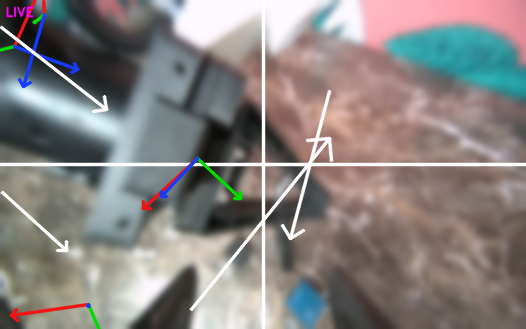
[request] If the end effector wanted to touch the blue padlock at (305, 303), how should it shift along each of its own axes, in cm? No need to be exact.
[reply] Right 6 cm; down 15 cm; forward 7 cm
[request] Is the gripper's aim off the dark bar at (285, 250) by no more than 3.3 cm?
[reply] Yes
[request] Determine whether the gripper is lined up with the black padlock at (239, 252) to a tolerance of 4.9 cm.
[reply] No
